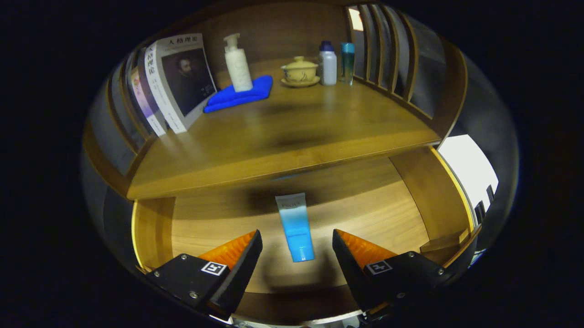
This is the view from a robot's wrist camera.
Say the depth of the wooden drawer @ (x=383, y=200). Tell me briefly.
The wooden drawer @ (x=383, y=200) is at a depth of 22.0 centimetres.
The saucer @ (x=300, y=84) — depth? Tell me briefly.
The saucer @ (x=300, y=84) sits 26.2 centimetres from the camera.
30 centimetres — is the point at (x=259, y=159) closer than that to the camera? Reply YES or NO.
YES
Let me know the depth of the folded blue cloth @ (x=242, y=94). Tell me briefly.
Relative to the camera, the folded blue cloth @ (x=242, y=94) sits at a depth of 23.7 centimetres.
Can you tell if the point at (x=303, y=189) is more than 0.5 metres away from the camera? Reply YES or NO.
NO
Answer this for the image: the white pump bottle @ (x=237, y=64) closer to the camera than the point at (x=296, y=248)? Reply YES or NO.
NO
